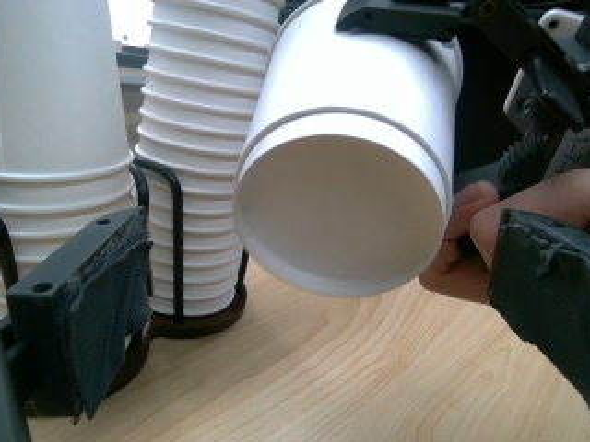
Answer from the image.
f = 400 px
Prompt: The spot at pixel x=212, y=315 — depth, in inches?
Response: Maybe 12.2in.

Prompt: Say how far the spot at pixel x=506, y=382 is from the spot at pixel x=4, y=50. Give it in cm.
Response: It comes to 37.6cm.

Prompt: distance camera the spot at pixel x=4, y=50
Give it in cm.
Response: About 15.8cm.

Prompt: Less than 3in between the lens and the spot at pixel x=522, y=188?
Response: No.

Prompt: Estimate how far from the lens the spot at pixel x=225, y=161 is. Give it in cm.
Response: The depth is 26.6cm.

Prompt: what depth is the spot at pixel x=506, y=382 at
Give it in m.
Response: Approximately 0.314m.

